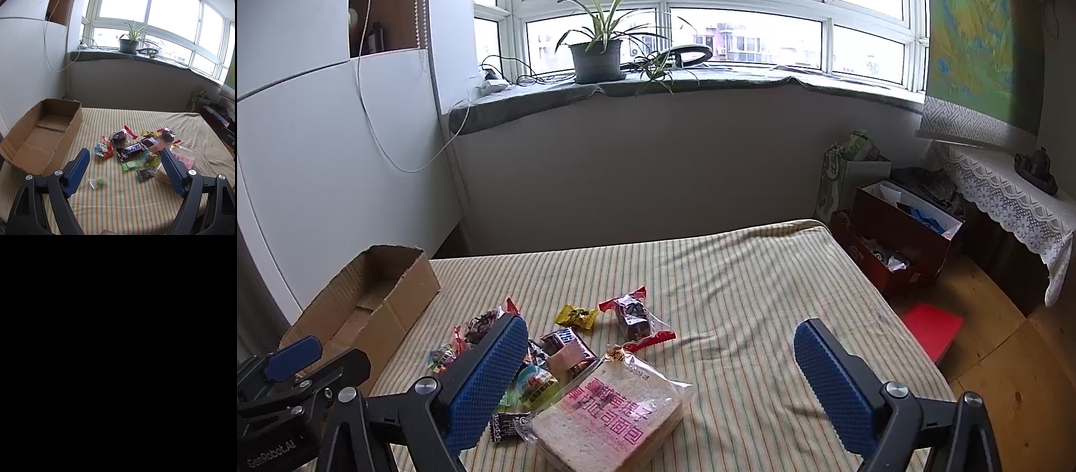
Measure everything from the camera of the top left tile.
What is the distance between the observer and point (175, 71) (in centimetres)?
76.2

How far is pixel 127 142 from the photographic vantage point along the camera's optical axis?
1.016 feet

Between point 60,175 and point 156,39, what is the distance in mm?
1710

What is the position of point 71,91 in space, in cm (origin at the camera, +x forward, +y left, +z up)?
(82.4, 36.1, 20.6)

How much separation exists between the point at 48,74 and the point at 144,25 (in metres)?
1.339

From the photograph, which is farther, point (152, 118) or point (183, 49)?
point (183, 49)

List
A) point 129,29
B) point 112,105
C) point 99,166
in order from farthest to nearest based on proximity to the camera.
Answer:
point 129,29
point 112,105
point 99,166

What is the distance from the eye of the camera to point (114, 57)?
697 millimetres

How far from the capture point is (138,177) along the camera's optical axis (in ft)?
0.748

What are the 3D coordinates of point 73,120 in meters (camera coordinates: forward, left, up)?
(0.277, 0.114, -0.006)

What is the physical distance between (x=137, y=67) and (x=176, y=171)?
782mm

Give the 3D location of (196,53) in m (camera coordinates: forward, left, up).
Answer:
(1.274, -1.248, 1.062)

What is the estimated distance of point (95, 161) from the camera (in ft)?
0.830

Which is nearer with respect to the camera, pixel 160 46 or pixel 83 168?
pixel 83 168

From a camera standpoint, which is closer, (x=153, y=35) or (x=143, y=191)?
(x=143, y=191)

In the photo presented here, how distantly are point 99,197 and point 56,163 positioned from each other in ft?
0.368

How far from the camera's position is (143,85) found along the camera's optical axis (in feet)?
2.689

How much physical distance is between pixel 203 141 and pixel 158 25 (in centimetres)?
158.7

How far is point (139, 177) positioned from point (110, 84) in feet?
2.297

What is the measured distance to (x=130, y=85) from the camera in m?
0.817

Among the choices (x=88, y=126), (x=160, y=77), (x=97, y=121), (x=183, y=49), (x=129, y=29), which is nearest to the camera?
(x=88, y=126)

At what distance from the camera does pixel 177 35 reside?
1.143 metres

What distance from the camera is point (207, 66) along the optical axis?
1.388 metres
